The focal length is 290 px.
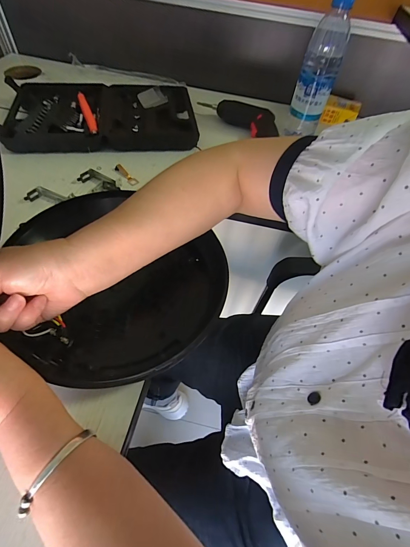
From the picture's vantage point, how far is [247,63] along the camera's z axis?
0.667 metres

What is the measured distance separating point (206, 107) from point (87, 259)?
50.7 cm

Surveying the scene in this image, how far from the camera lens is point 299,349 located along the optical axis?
0.251 m

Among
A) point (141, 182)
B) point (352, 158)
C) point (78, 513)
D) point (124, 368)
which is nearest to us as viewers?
point (78, 513)

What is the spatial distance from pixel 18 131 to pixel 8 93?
17.5cm

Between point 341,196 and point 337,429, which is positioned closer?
point 337,429

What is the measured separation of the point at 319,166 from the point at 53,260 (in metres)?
0.235

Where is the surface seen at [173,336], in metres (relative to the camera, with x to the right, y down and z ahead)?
(-0.034, 0.070, 0.318)

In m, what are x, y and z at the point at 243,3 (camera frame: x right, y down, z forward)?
(0.073, -0.516, 0.550)

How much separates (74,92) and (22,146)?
18.7cm

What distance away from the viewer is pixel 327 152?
0.816 feet

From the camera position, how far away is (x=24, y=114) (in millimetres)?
578

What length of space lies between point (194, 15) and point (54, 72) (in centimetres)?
35.4

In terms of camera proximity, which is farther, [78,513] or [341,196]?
[341,196]

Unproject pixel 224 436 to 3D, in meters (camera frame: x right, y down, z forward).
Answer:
(0.031, 0.264, 0.468)

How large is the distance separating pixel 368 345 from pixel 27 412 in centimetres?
25.7

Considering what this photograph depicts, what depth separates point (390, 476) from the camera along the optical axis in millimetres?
169

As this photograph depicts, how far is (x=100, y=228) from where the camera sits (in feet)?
0.840

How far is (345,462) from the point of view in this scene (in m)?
0.187

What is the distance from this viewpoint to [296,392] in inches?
9.74

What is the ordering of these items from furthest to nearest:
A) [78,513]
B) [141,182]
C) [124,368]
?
1. [141,182]
2. [124,368]
3. [78,513]

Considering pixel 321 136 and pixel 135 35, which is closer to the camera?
pixel 321 136

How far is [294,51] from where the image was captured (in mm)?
616
